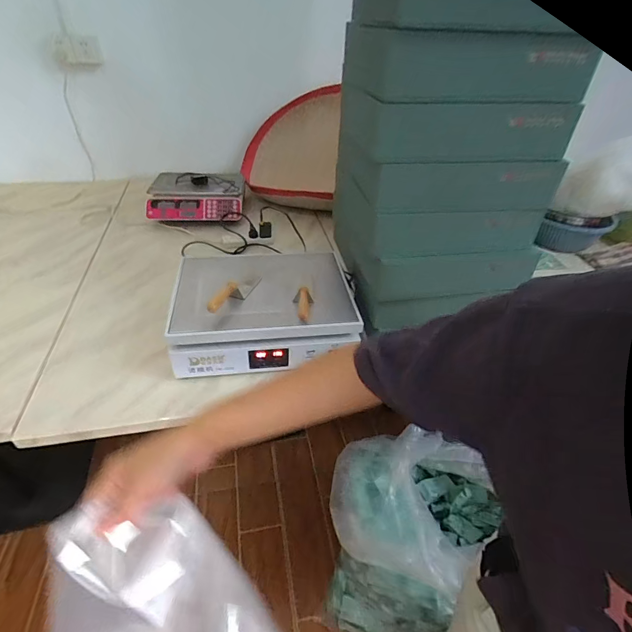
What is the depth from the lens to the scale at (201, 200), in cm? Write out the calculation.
Edge pixels: (147, 194), (245, 194)
Physical size across the line of sight ~ 37.6 cm
Size in the image = 245 - 147 = 98 px
Focal length ~ 370 px
Depth = focal length * physical size / size in the image = 370 * 37.6 / 98 = 142.0 cm
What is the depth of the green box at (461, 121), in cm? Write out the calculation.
Edge pixels: (340, 122), (571, 137)
Physical size across the line of sight ~ 47.3 cm
Size in the image = sqrt((571 - 340)**2 + (137 - 122)**2) = 231 px
Depth = focal length * physical size / size in the image = 370 * 47.3 / 231 = 75.8 cm
